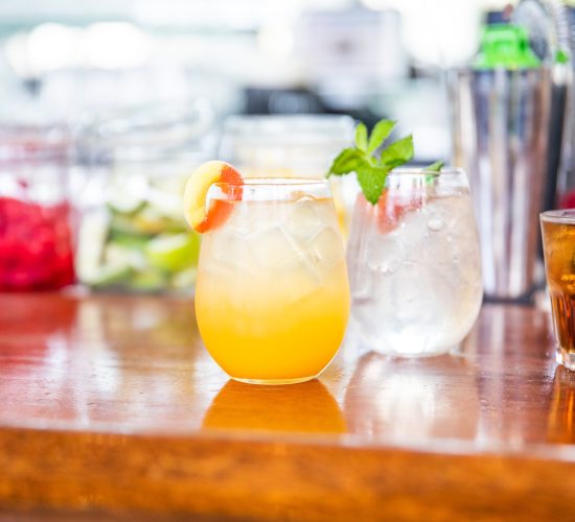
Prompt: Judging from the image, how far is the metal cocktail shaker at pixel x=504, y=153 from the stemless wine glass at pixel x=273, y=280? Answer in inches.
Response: 13.5

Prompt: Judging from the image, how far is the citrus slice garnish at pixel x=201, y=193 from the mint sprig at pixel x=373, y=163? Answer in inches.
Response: 4.5

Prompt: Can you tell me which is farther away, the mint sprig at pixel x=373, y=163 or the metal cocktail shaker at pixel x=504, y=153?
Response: metal cocktail shaker

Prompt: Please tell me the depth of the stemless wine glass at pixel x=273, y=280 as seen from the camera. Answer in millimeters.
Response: 818

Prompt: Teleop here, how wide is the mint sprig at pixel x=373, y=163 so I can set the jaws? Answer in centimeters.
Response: 4.8

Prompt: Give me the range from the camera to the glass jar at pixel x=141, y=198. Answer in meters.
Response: 1.189

